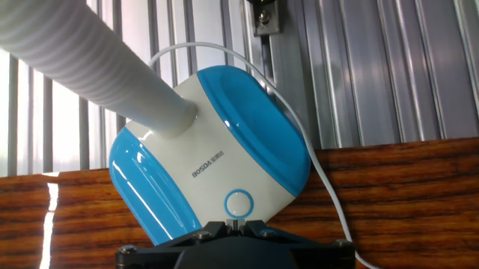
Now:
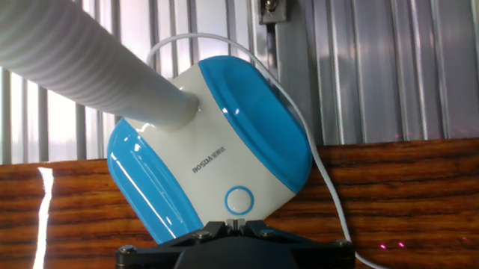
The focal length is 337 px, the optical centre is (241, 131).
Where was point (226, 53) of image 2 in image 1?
[223, 63]
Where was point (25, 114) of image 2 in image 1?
[31, 127]
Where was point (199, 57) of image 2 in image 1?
[197, 68]
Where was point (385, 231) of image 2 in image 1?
[387, 234]
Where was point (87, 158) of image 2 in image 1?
[90, 168]
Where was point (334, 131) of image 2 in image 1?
[331, 136]
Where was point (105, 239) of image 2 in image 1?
[107, 248]
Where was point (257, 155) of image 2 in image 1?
[256, 158]
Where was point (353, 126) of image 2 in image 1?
[350, 130]
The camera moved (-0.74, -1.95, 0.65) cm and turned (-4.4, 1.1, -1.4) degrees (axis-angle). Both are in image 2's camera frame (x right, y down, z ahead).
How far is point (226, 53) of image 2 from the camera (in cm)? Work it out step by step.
Same point in image 1: (223, 63)
Lens distortion: small
Corrected for the turn = (223, 63) rotated by (4.4, -1.1, 1.4) degrees = (218, 35)
Parallax in y = 35 - 53 = -18 px
Pixels from centre = 35 - 131 = -96 px
Depth = (focal length × move down - pixels from centre × move ahead) / parallax = (337 × (-1.95) - (-96) × 0.65) / (-18) = (-657.15 - (-62.4)) / (-18) = -594.75 / (-18) = 33.0 cm
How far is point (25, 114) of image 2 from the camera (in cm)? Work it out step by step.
Same point in image 1: (31, 127)
Lens distortion: small
Corrected for the turn = (31, 127) rotated by (4.4, -1.1, 1.4) degrees = (21, 96)
Parallax in y = 96 - 114 = -18 px
Pixels from centre = 96 - 131 = -35 px
Depth = (focal length × move down - pixels from centre × move ahead) / parallax = (337 × (-1.95) - (-35) × 0.65) / (-18) = (-657.15 - (-22.75)) / (-18) = -634.4 / (-18) = 35.2 cm
